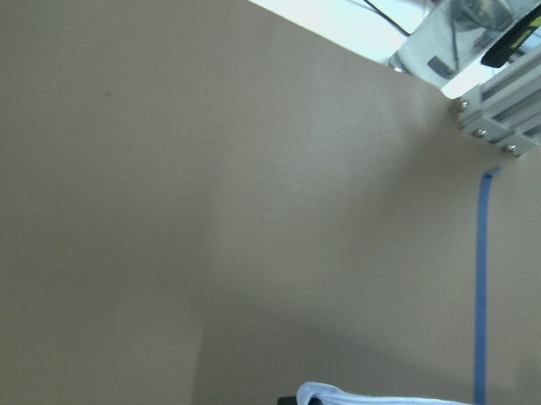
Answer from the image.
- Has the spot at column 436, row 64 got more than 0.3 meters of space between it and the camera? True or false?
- True
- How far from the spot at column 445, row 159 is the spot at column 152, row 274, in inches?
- 9.2 inches
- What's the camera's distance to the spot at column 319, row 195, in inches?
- 10.4 inches
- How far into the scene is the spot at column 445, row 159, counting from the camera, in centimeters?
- 31.6 centimeters
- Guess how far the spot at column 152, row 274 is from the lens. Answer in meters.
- 0.210 meters
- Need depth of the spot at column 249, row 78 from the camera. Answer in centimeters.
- 27.4 centimeters
